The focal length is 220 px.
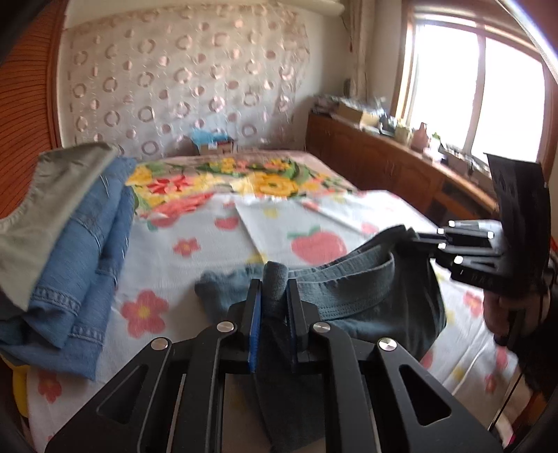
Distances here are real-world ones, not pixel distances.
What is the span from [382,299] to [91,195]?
11.53 inches

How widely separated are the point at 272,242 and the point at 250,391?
0.184 meters

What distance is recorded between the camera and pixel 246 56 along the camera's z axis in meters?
1.381

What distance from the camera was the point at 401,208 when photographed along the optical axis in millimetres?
410

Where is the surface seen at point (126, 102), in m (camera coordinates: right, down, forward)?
(-1.218, -1.102, 1.213)

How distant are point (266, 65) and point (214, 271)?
6.613 ft

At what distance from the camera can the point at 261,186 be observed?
1016mm

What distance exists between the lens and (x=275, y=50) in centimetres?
141.5

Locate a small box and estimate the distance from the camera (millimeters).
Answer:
[212, 145], 1643 millimeters

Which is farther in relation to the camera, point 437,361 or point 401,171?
point 401,171

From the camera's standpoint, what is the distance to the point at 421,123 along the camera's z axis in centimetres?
116.4

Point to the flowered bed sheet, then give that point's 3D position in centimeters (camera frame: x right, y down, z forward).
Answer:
[195, 265], at (-8.9, 3.3, 23.5)

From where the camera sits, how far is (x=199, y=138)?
165.8 cm

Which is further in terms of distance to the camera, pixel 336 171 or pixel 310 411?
pixel 336 171

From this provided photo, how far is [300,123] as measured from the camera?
6.572 feet

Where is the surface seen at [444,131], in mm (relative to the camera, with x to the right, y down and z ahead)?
(1376, -848, 1179)

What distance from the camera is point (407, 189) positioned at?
124.5 cm

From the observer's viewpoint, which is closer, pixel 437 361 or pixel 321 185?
pixel 437 361

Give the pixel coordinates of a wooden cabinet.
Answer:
(383,164)

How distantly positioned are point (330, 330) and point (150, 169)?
49.61 inches
